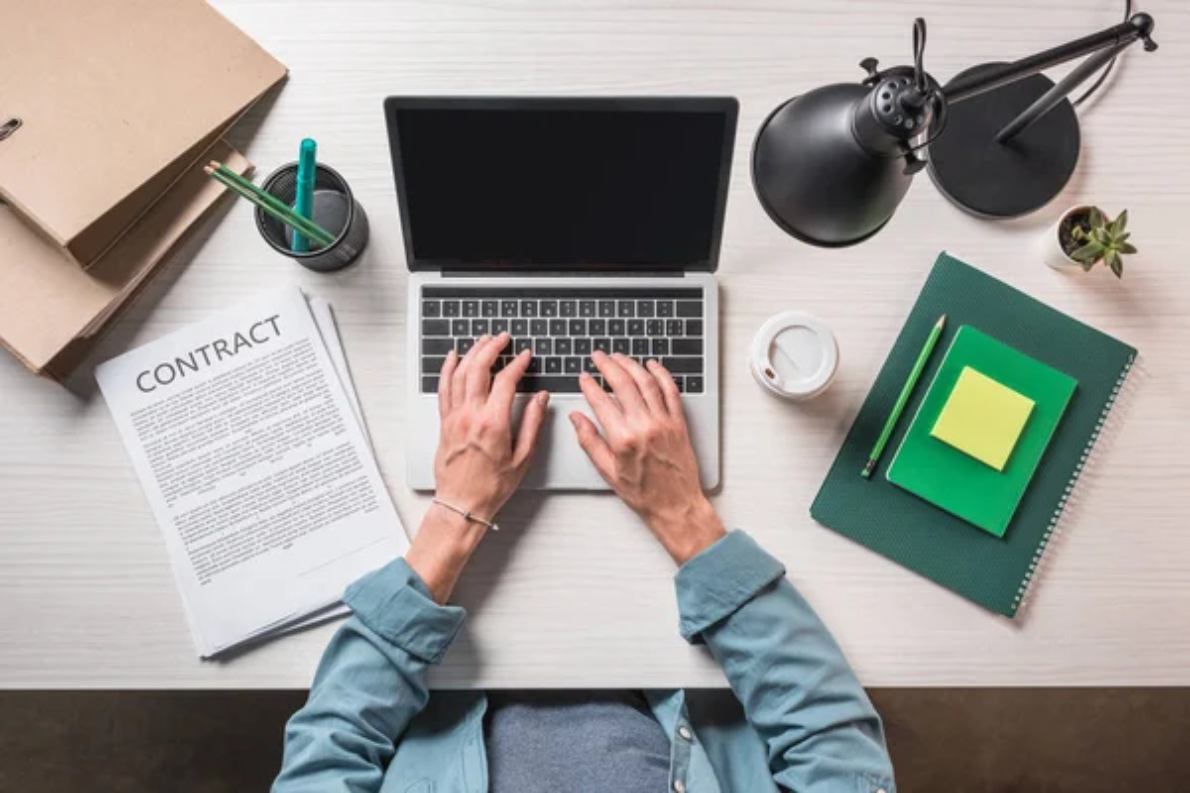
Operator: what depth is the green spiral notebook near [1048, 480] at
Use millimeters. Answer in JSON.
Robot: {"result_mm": 1081}
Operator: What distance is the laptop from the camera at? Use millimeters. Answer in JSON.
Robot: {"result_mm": 1057}
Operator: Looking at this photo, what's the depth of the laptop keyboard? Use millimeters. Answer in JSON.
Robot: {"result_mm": 1073}
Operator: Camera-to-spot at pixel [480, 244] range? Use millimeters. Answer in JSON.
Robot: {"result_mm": 1050}
